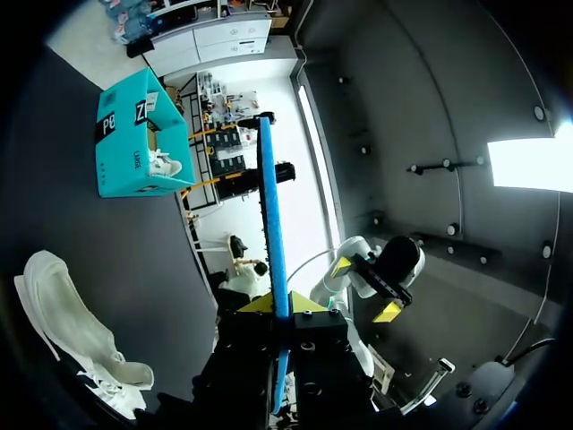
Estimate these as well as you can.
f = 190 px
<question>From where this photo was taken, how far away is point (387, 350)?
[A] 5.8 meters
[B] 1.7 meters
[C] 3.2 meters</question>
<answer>[C]</answer>
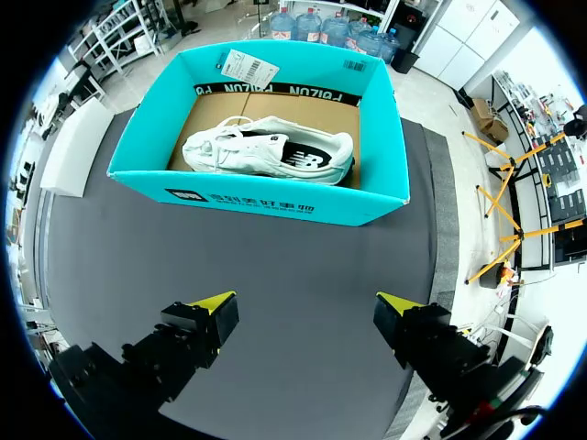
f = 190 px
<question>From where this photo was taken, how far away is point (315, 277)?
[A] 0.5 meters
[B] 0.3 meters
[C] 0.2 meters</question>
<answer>[B]</answer>
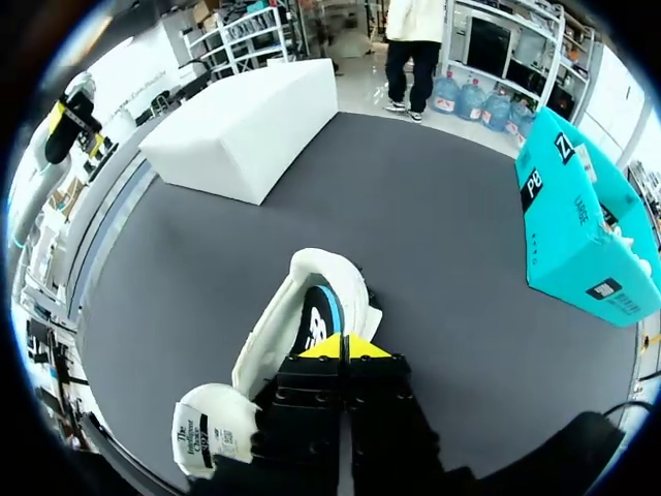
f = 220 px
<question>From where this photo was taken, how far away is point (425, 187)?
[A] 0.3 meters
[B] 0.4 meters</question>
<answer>[A]</answer>
